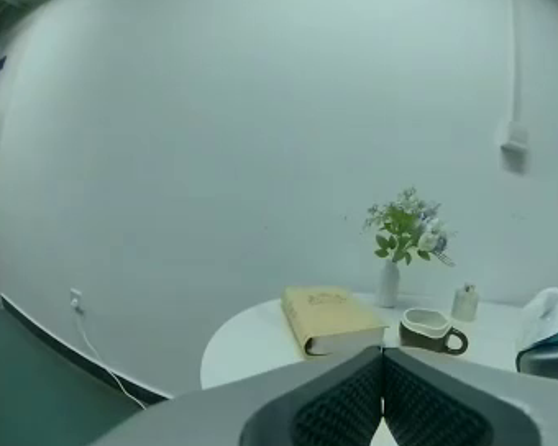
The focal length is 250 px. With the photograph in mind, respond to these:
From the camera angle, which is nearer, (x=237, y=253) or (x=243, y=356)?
(x=243, y=356)

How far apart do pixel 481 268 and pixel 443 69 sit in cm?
69.7

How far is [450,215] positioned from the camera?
640mm

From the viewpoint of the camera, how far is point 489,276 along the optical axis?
0.602 meters

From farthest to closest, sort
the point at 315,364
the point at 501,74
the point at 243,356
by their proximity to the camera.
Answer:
the point at 501,74, the point at 243,356, the point at 315,364

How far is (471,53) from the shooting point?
57.8cm

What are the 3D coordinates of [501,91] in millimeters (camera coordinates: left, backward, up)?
(-708, -554, 481)

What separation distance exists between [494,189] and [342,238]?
1.764ft

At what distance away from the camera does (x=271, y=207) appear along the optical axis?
31.91 inches

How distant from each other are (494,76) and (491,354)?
0.892m

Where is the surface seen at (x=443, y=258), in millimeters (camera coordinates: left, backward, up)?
(-330, -425, -75)

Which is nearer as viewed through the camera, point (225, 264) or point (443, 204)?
point (443, 204)

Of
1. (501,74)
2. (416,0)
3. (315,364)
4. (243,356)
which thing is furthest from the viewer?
(416,0)

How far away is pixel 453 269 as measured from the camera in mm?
643

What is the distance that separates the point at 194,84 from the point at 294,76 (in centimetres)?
37.1

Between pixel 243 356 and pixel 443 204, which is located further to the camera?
pixel 443 204

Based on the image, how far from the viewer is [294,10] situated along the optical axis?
2.494ft

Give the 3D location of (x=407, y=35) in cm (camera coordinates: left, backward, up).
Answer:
(-37.8, -64.7, 65.6)

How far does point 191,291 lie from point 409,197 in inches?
31.65

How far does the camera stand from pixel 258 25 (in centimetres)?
80.1

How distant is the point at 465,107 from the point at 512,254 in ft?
1.776

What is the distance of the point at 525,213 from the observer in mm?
549

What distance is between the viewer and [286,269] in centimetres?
80.9
